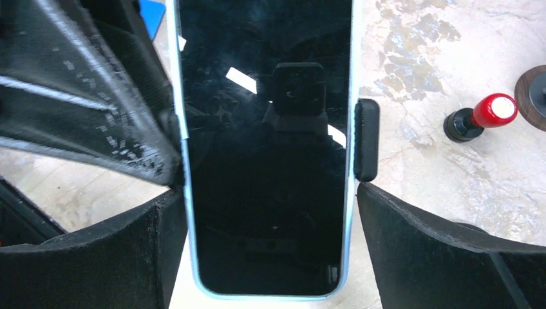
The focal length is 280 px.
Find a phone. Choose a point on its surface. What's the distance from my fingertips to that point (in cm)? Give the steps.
Where the fingertips would meet: at (275, 187), depth ≈ 15.0 cm
Phone: at (266, 53), depth ≈ 11.3 cm
Ahead = object depth - fingertip depth = 11.3 - 15.0 = -3.7 cm
Right of the fingertips ≈ -0.3 cm
Down from the fingertips ≈ -5.8 cm
Distance = √(ahead² + right² + down²) = √((-3.7)² + (-0.3)² + (-5.8)²) = 6.9 cm
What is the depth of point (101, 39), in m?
0.099
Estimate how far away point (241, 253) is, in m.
0.132
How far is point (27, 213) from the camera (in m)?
0.341
